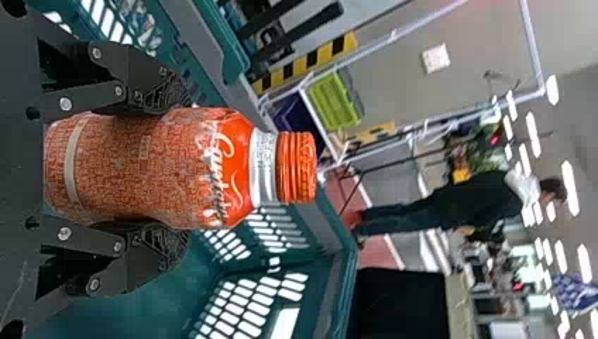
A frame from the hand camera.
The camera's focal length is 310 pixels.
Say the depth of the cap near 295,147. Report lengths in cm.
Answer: Roughly 14.4cm from the viewpoint.
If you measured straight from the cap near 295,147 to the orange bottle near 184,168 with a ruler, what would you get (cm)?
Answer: Approximately 5.0cm.
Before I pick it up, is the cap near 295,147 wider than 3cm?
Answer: No.
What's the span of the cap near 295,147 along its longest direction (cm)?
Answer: About 3.3cm.
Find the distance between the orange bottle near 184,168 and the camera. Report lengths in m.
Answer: It's roughly 0.130m from the lens.
